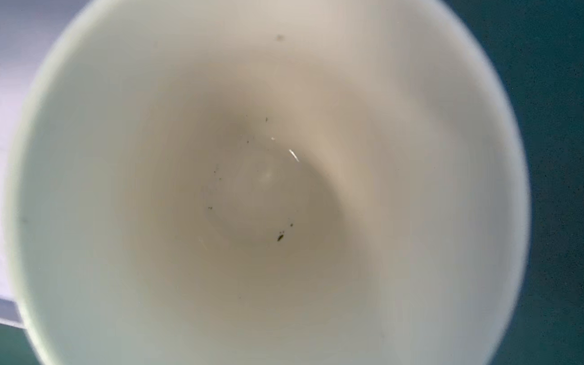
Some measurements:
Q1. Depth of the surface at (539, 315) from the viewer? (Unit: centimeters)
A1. Its depth is about 20.9 centimeters.

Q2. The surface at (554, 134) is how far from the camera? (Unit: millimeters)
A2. Roughly 208 millimeters from the viewpoint.

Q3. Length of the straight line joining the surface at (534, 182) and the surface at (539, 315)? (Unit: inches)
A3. Around 3.0 inches, point to point.

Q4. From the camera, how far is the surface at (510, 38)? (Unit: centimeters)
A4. The camera is 20.4 centimeters from the surface at (510, 38).

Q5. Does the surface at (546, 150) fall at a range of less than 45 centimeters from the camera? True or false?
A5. true

